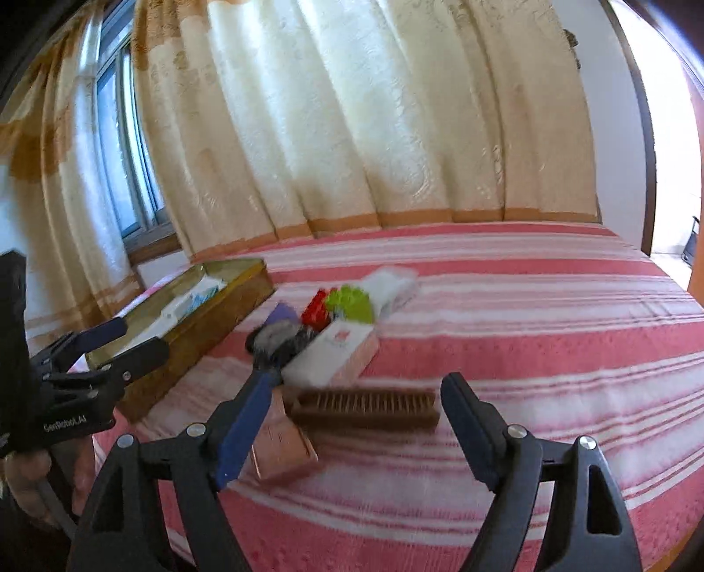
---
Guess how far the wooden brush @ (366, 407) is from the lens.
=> 16.4 cm.
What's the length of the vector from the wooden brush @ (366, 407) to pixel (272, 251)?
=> 49.7 cm.
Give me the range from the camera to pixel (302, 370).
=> 20.0 cm.
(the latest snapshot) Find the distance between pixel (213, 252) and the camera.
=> 68.3 cm.
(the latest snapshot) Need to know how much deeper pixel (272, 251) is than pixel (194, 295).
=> 15.5 cm.
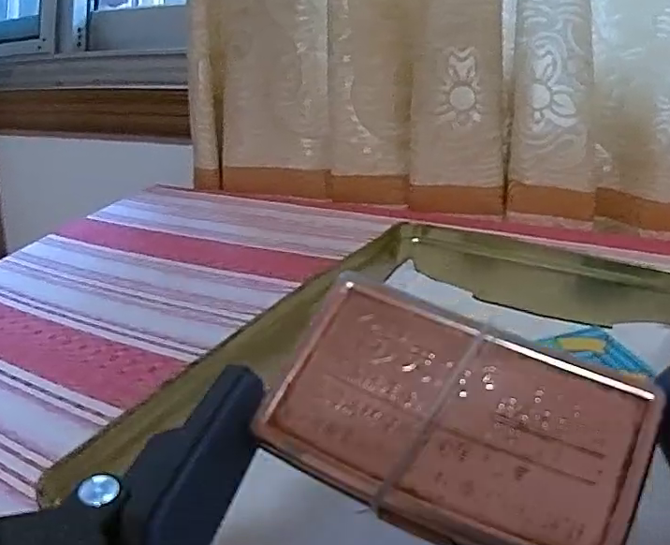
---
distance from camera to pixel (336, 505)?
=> 20.6 cm.
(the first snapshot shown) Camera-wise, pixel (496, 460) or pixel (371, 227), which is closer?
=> Pixel (496, 460).
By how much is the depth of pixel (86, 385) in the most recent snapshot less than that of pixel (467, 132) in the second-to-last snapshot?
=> 12.3 cm.
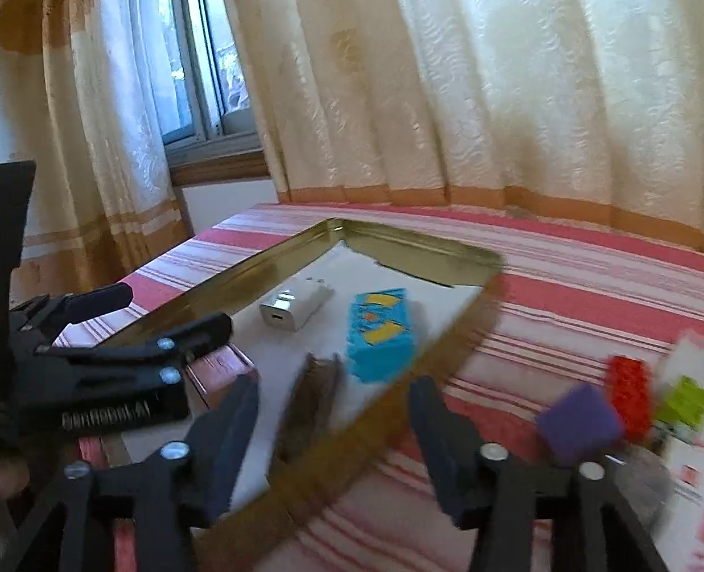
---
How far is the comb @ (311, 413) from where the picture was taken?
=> 19.0 cm.
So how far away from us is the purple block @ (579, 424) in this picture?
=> 14.4 cm.
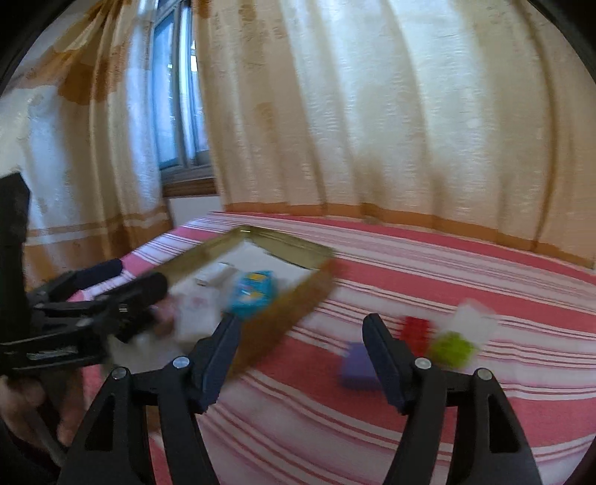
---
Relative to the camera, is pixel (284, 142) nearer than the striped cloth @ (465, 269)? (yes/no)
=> No.
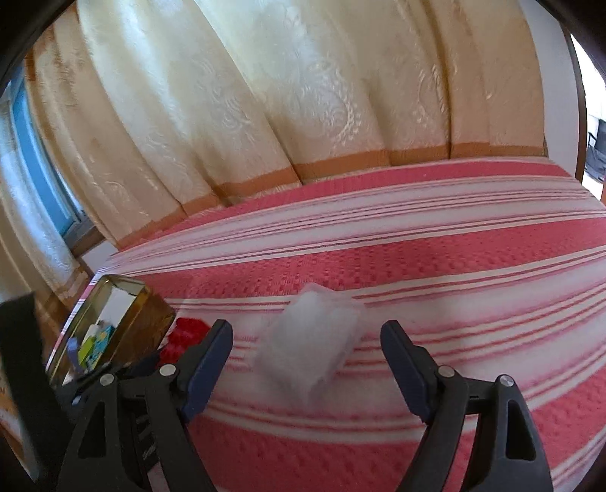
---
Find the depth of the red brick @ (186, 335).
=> 15.5 cm.
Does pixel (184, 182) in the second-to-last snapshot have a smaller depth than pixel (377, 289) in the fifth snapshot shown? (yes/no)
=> No.
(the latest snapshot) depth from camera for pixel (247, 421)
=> 11.6 cm.
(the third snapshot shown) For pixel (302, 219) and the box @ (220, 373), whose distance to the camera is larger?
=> Pixel (302, 219).
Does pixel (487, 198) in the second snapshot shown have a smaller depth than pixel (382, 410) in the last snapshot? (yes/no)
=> No.
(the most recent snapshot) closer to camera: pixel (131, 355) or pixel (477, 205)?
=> Pixel (131, 355).
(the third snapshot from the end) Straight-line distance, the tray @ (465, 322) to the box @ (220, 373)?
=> 16.3 cm.
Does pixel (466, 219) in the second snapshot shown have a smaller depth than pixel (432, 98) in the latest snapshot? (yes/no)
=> No.
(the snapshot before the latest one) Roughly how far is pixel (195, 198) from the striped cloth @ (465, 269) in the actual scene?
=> 87.9 cm.
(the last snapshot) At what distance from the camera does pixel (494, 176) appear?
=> 21.6 cm.
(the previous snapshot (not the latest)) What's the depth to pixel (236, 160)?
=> 55.6 cm.
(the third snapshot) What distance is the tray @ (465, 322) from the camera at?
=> 20.6 cm.
